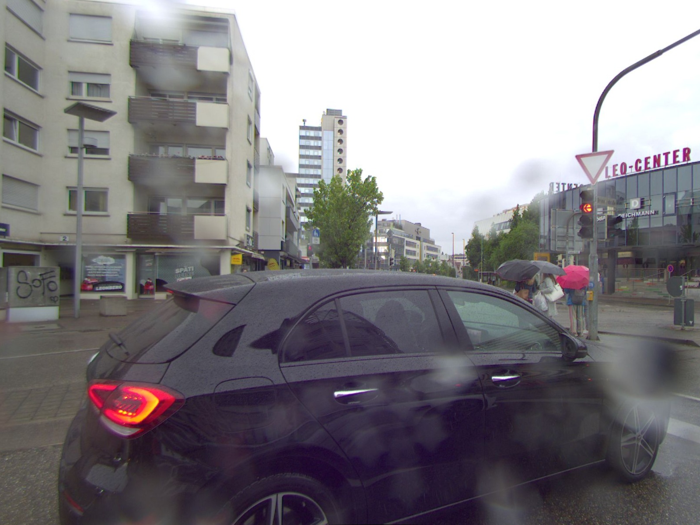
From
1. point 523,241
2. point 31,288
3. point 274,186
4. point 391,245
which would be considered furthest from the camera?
point 523,241

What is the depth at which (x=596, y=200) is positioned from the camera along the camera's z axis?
31.9 ft

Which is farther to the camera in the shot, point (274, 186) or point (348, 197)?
point (274, 186)

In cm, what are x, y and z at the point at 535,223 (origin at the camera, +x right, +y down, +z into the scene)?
(3146, -637, 7098)

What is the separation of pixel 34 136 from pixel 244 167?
1020cm

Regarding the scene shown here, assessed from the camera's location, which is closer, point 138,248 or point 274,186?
point 138,248

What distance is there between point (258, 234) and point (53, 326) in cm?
2146

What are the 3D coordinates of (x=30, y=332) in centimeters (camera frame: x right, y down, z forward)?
(-900, 190, 1281)

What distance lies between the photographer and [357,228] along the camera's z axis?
102ft

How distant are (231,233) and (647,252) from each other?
146 ft

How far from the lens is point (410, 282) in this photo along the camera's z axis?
2.41 m

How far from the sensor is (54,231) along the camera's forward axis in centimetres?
2225

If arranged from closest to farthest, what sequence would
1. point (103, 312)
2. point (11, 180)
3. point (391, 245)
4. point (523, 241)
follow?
point (103, 312) < point (11, 180) < point (391, 245) < point (523, 241)

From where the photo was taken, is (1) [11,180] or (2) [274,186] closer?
(1) [11,180]

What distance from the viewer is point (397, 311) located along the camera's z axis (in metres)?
3.17

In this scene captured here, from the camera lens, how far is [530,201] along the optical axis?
72765mm

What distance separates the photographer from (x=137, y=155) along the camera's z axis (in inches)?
870

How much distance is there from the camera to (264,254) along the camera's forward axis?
29.1 m

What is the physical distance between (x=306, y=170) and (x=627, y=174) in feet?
44.5

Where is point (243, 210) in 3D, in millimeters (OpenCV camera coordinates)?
(-6537, -3090, 27063)

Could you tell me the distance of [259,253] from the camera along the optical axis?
1049 inches

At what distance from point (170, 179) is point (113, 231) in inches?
146

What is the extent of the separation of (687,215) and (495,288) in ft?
148
